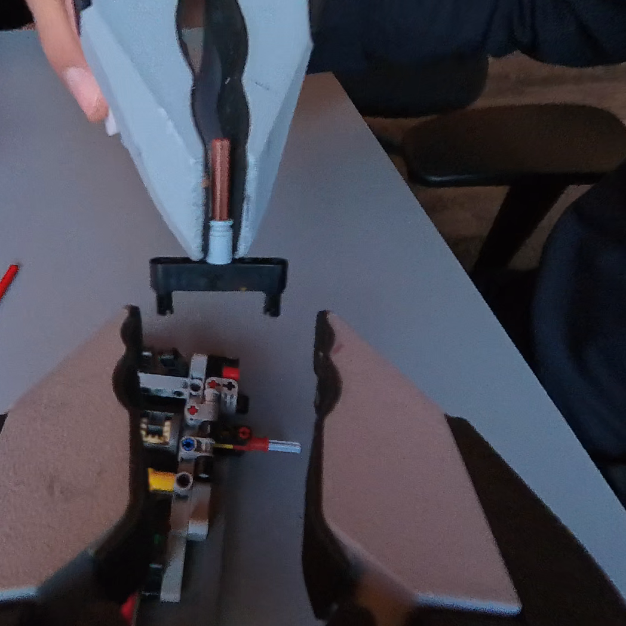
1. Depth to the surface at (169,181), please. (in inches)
4.9 inches
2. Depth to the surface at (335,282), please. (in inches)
12.2 inches
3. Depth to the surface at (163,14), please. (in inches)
4.8 inches
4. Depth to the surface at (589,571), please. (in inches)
2.8 inches
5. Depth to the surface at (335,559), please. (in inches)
2.7 inches
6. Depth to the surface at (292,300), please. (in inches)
11.5 inches
